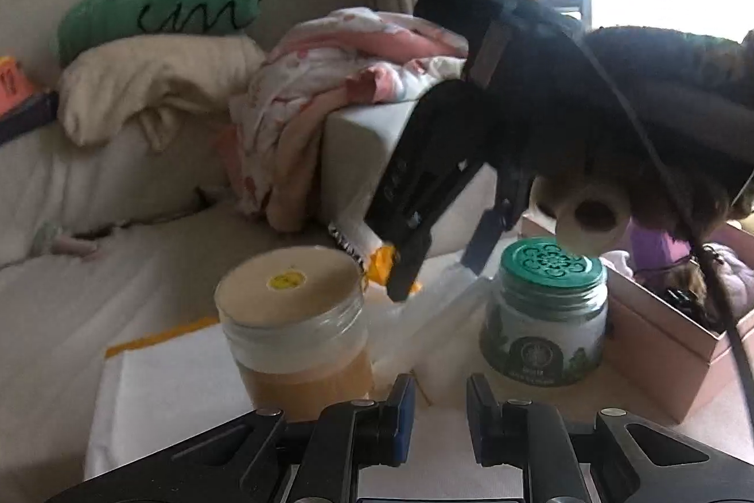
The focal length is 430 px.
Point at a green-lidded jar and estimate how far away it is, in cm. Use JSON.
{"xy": [544, 329], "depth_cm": 24.0}
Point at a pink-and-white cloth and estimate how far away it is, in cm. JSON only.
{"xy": [352, 57], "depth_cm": 55.8}
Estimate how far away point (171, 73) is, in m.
0.632
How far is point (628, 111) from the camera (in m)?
0.151
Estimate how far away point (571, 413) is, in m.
0.252
